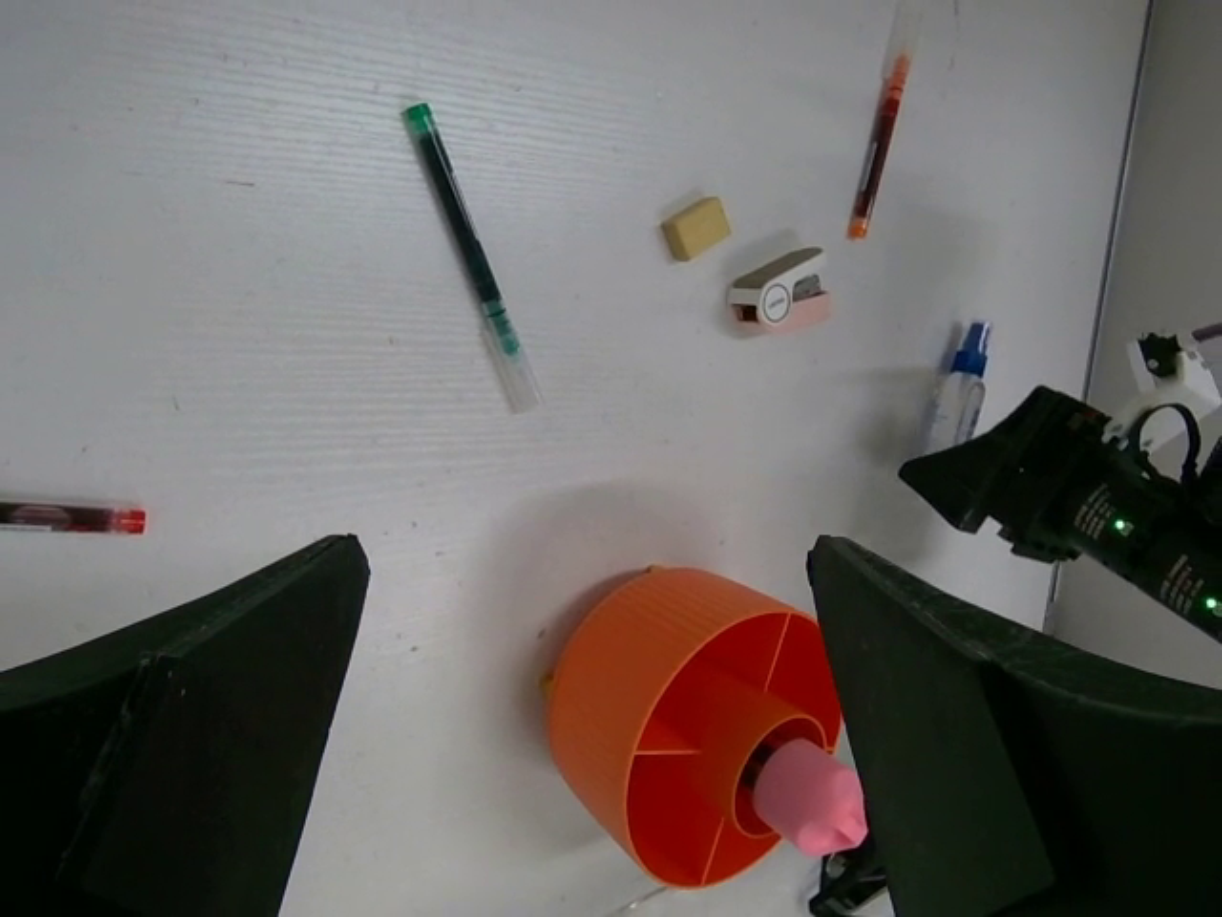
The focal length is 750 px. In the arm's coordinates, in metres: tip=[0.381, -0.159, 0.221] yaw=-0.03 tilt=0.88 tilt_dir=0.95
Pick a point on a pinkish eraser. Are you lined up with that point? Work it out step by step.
Pinkish eraser: at (808, 797)
Where the gripper would land if it went straight down: (331, 428)
Gap right in the image ≈ 0.150 m
Gap up in the image ≈ -0.156 m
Image right, in the arm's axes = (cos(yaw), sin(yaw)) = (cos(-0.03), sin(-0.03)) = (1.000, -0.030)
Image up, in the arm's axes = (-sin(yaw), cos(yaw)) = (0.030, 1.000)
Move = gap right * image right + gap up * image up = 0.150 * (1.000, -0.030) + (-0.156) * (0.030, 1.000) = (0.145, -0.161) m
Goal = tip + move = (0.381, -0.159) + (0.145, -0.161) = (0.526, -0.320) m
Length of the move = sqrt(0.145^2 + (-0.161)^2) = 0.217 m
Lined up (within 0.02 m)? 0.217 >= 0.02, so no
